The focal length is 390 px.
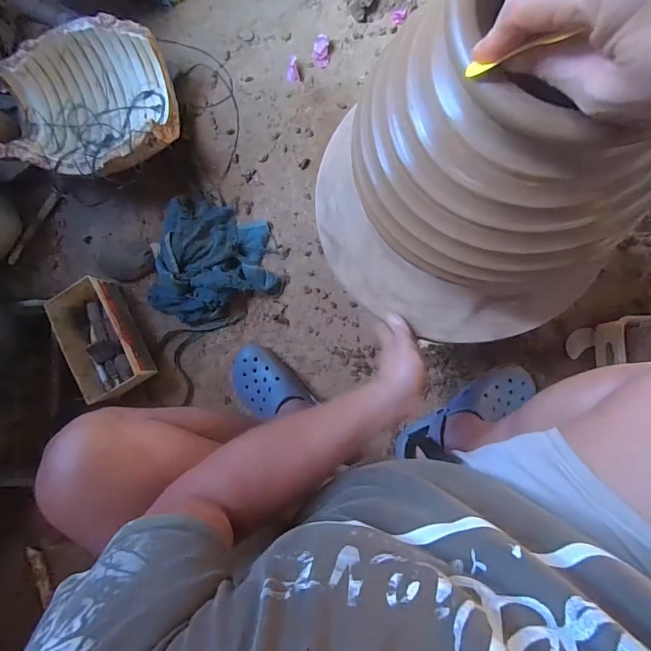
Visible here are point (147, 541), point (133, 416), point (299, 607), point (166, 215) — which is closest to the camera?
point (299, 607)

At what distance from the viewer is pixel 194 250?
0.796 metres

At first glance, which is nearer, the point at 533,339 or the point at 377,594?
the point at 377,594

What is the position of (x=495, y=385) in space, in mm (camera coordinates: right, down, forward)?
(308, 106, 746)

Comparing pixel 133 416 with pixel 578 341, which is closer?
pixel 133 416

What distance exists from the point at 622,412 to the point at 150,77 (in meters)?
0.993

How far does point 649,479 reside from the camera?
1.157ft

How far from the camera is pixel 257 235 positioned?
815mm

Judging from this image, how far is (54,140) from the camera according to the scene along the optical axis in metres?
0.796

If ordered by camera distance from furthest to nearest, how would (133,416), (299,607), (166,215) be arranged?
(166,215), (133,416), (299,607)

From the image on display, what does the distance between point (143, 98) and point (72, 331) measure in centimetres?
53.2

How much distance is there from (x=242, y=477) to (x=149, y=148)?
0.660 meters

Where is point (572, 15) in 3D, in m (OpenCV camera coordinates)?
(0.106, -0.134, 0.169)

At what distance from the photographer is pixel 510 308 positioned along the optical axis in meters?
0.545

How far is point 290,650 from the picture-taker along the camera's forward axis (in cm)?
19.1

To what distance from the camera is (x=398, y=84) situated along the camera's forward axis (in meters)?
0.312

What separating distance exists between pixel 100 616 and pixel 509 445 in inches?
16.94

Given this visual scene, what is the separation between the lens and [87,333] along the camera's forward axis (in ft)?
2.645

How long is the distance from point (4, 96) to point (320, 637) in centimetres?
112.0

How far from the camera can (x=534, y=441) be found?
0.455 m

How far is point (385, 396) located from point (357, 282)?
174mm

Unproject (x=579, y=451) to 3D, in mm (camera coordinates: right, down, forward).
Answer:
(246, 122, 406)

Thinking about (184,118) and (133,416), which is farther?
(184,118)
